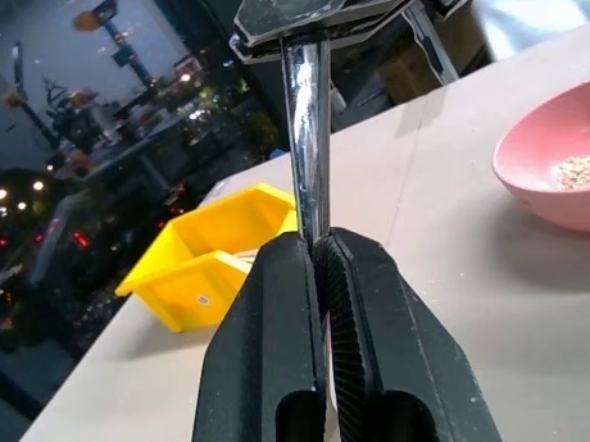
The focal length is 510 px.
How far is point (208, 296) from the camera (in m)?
0.457
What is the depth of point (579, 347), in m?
0.243
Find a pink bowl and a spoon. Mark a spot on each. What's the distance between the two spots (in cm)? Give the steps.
Pink bowl: at (588, 167), depth ~ 32.6 cm
Spoon: at (307, 150), depth ~ 9.8 cm
Gap across the image ~ 20.3 cm
Depth gap = 32.6 - 9.8 = 22.8 cm
Total distance = sqrt(gap across the image**2 + depth gap**2) = sqrt(20.3**2 + 22.8**2) = 30.5 cm
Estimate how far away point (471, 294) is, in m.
0.311
